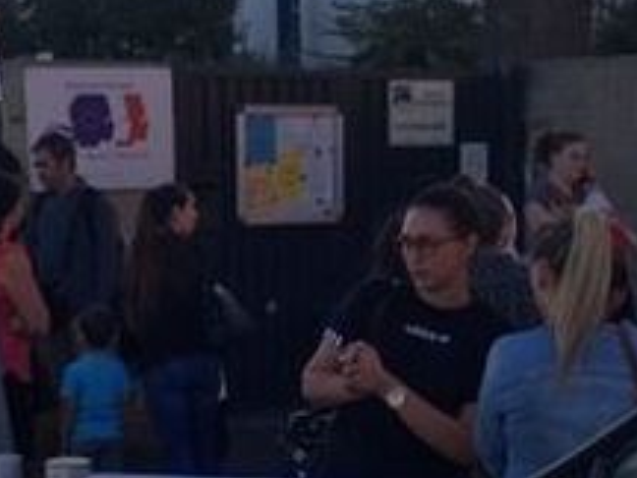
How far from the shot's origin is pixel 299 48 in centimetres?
2980

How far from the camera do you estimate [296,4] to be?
30.3 meters

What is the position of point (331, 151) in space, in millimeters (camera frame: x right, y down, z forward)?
(78, -519, 12406)

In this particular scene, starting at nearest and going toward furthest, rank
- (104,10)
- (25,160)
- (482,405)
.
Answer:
1. (482,405)
2. (25,160)
3. (104,10)

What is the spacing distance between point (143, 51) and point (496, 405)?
2007 centimetres

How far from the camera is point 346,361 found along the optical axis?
4820 millimetres

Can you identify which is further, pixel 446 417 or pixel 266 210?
pixel 266 210

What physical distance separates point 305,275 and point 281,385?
2.23 ft

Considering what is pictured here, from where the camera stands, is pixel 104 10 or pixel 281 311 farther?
pixel 104 10

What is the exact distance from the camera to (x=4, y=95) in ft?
36.6

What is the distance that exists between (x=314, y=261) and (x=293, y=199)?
418mm

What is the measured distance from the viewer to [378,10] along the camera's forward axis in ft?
77.1

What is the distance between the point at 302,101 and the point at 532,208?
273cm

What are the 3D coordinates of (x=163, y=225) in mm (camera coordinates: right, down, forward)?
(-638, -55, 8495)

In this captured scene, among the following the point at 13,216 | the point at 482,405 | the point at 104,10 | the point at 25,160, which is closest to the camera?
the point at 482,405

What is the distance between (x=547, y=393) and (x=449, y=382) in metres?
0.50

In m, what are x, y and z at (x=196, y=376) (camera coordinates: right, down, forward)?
(-0.51, 0.58, 8.64)

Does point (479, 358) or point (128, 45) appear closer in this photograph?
point (479, 358)

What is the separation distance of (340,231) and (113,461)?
4.25 meters

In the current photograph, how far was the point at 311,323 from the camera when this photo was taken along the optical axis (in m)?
12.4

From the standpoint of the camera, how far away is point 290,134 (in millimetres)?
12255

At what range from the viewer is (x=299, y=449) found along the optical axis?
667 centimetres

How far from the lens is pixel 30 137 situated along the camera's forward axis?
11010 millimetres
